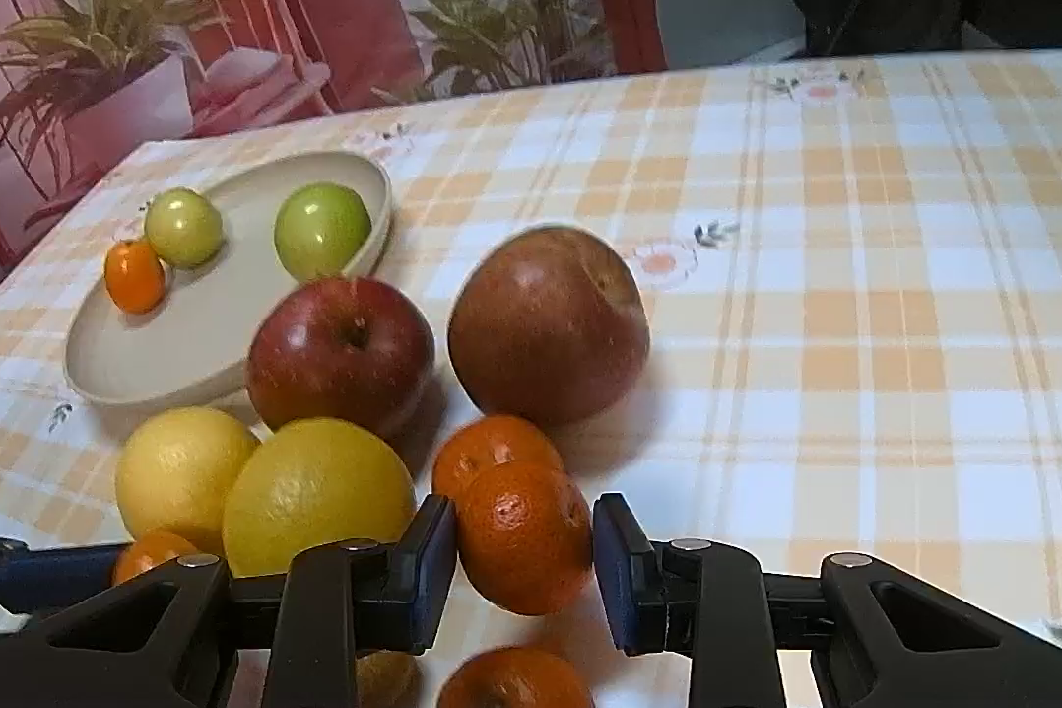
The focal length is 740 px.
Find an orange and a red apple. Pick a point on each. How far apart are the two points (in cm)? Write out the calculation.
Orange: at (522, 521), depth: about 14.2 cm
Red apple: at (348, 347), depth: about 23.2 cm
Offset in the image plane: about 6.5 cm
Depth offset = 23.2 - 14.2 = 9.0 cm
Total distance = sqrt(offset in the image plane^2 + depth offset^2) = sqrt(6.5^2 + 9.0^2) = 11.1 cm
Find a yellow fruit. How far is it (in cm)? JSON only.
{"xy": [325, 480], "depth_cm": 19.2}
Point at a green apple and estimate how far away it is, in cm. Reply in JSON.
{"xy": [320, 227], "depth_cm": 32.0}
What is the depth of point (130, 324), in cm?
37.4
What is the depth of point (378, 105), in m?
0.849
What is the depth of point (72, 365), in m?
0.329
